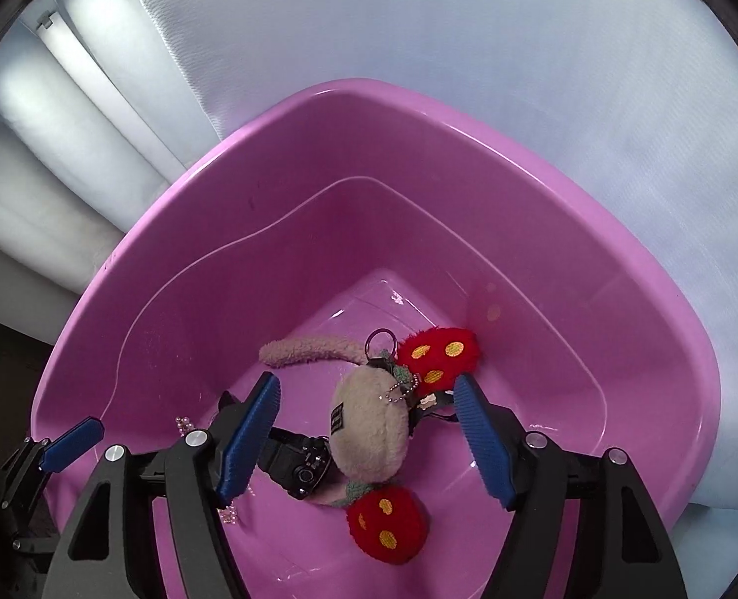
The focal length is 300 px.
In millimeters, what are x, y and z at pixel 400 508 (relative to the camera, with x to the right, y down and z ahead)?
(22, 146, 176)

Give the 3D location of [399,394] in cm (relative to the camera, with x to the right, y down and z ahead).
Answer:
(2.0, 6.3, 19.3)

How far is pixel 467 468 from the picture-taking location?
0.703ft

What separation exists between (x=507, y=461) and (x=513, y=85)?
173 millimetres

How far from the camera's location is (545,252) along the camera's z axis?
0.105m

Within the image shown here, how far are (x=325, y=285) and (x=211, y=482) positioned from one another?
0.204m

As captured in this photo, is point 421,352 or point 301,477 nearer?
point 301,477

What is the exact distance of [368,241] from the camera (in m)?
0.238

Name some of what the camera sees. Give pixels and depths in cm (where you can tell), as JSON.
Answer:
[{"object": "beige fluffy pom-pom", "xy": [373, 432], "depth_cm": 17.6}, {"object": "tub", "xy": [637, 326]}]

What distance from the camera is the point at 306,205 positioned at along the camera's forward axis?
0.182m

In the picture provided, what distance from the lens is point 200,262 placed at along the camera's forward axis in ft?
0.524

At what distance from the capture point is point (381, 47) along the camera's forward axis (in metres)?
0.113

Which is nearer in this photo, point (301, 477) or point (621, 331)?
point (621, 331)

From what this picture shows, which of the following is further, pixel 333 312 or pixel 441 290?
pixel 333 312

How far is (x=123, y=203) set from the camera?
27.4 cm

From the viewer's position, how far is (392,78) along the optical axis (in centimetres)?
13.0

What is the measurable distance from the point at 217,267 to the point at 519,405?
9.77 inches

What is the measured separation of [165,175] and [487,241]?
39.0 cm
